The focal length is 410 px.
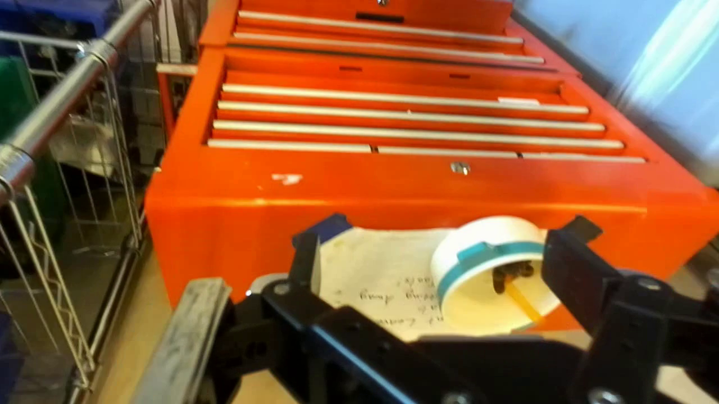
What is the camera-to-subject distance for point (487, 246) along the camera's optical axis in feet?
1.303

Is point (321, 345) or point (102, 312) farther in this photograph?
point (102, 312)

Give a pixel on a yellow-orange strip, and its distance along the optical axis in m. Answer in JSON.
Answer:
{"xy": [522, 303], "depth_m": 0.450}

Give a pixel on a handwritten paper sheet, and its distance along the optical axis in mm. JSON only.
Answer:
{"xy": [382, 269], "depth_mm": 434}

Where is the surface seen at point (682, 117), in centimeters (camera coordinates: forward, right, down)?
(57.3, 44.7, -12.0)

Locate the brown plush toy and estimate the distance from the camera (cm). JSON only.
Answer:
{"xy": [499, 280], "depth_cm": 44.3}

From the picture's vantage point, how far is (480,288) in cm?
44.7

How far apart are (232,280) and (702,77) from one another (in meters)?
0.649

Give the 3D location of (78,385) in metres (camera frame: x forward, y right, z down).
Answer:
(0.483, -0.331, 0.213)

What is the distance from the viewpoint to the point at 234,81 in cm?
55.4

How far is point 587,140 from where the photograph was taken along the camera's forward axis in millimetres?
542

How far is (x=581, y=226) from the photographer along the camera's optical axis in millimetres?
433

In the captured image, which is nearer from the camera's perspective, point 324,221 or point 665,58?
point 324,221

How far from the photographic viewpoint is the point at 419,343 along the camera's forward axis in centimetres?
9.5

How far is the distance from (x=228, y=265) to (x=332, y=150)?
15.8cm

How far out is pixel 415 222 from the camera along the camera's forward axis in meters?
0.408

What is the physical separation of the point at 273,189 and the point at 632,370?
0.333 meters

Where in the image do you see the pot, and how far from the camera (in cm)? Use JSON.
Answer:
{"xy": [489, 231], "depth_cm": 40.8}

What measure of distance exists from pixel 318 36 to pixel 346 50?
8.4 cm

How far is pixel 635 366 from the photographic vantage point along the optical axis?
3.04 inches
